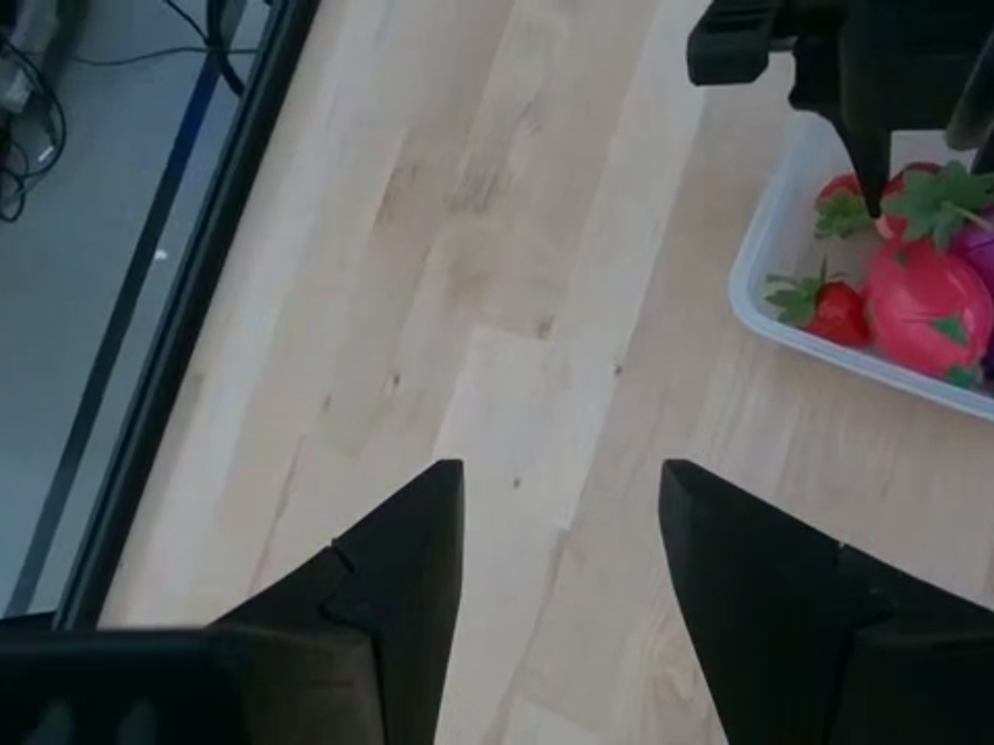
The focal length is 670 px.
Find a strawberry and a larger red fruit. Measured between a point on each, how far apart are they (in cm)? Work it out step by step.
Strawberry: at (839, 205), depth ≈ 33.2 cm
Larger red fruit: at (930, 301), depth ≈ 27.7 cm
Difference in the image plane ≈ 5.5 cm
Depth difference = 33.2 − 27.7 = 5.5 cm
Distance = √(difference in the image plane² + depth difference²) = √(5.5² + 5.5²) = 7.8 cm
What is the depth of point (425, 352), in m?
0.412
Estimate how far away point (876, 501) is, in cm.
31.6
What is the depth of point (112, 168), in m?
1.813
